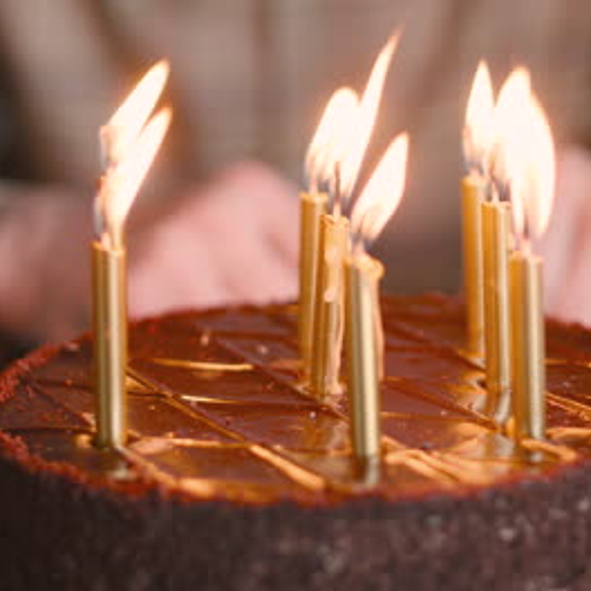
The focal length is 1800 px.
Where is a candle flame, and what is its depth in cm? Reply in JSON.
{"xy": [130, 153], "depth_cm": 45.5}
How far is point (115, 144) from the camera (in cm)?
44.7
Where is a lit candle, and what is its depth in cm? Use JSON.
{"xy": [110, 242], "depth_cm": 44.5}
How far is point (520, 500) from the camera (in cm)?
43.2
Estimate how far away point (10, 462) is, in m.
0.453
